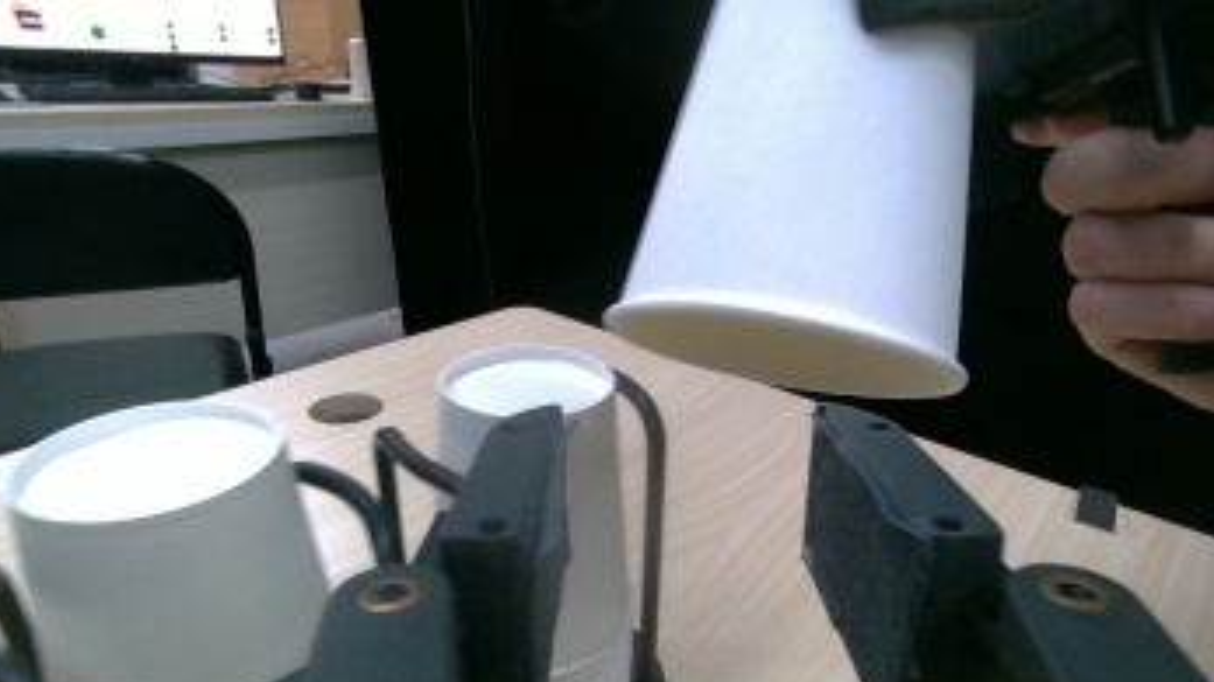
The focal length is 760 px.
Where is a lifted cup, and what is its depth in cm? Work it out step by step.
Location: (802, 194)
Edge pixels: (666, 155), (964, 232)
Span in the image = sqrt((964 - 666)^2 + (232 - 155)^2) = 308 px
Actual span ≈ 6.4 cm
Distance = focal length * actual span / span in the image = 760 * 6.4 / 308 = 15.8 cm
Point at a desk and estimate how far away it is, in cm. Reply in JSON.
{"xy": [302, 124], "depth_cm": 162.0}
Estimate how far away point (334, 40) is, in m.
1.929
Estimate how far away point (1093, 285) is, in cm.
19.9
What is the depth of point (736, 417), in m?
0.537
